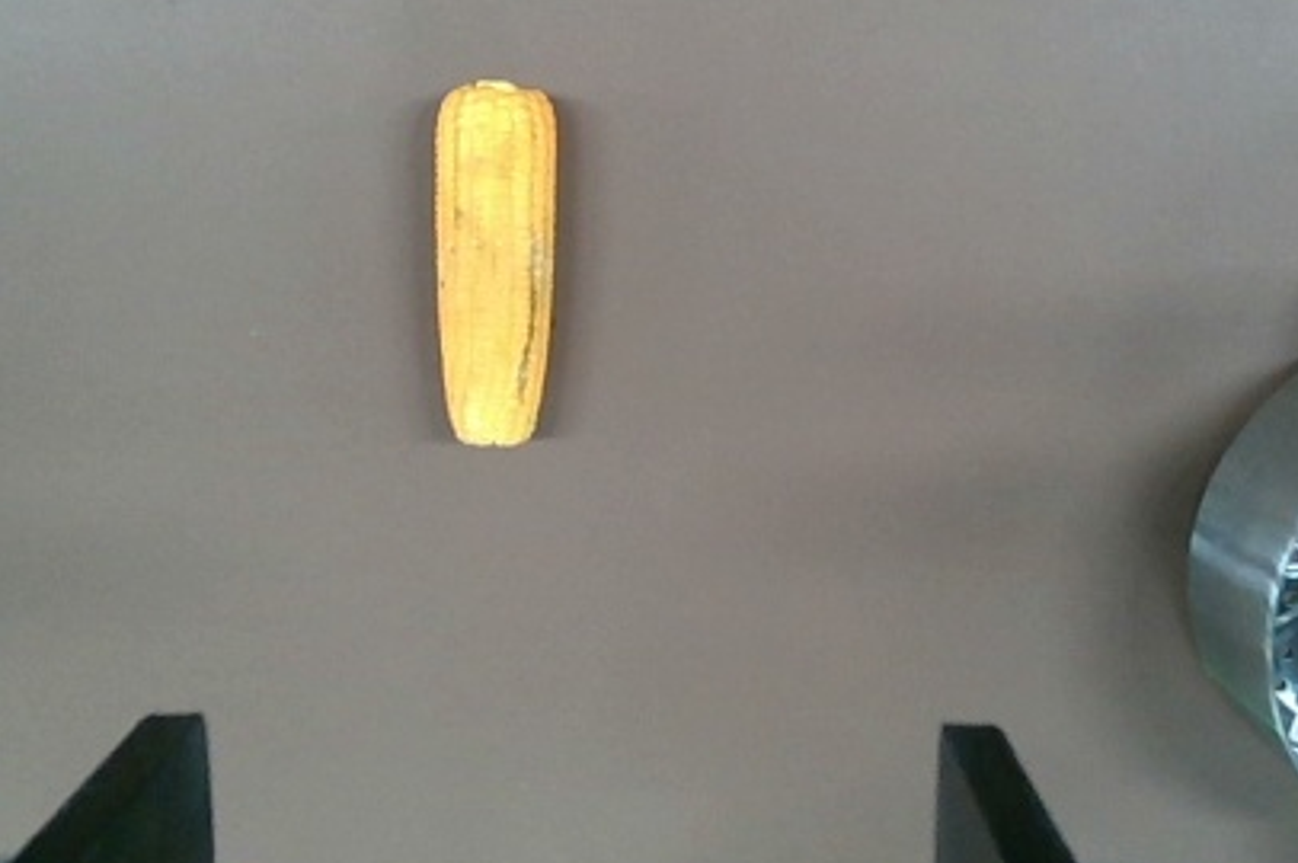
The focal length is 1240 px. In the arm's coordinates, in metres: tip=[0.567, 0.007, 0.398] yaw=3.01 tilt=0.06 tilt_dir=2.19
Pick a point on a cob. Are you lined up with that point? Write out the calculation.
Cob: at (490, 260)
Going straight down, the gripper lands at: (600, 296)
Error right in the image ≈ -0.044 m
Error up in the image ≈ 0.022 m
Image right, in the arm's axes = (cos(yaw), sin(yaw)) = (cos(3.01), sin(3.01)) = (-0.991, 0.131)
Image up, in the arm's axes = (-sin(yaw), cos(yaw)) = (-0.131, -0.991)
Move = error right * image right + error up * image up = -0.044 * (-0.991, 0.131) + 0.022 * (-0.131, -0.991) = (0.041, -0.028) m
Target = tip + move = (0.567, 0.007) + (0.041, -0.028) = (0.608, -0.021) m
Distance to move = sqrt(0.041^2 + (-0.028)^2) = 0.050 m
Lined up (within 0.02 m)? 0.050 >= 0.02, so no
